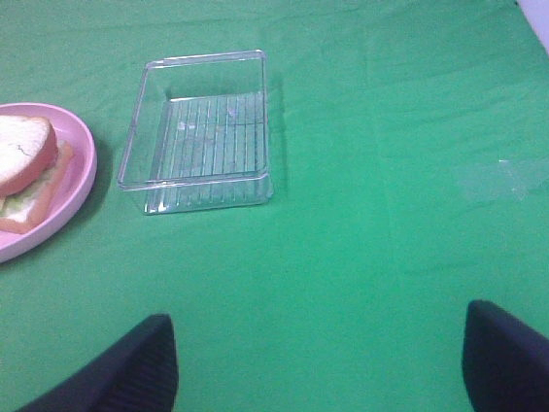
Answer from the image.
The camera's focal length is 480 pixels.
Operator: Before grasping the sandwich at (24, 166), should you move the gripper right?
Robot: Nope
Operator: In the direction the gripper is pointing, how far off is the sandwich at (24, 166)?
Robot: 32.5 centimetres
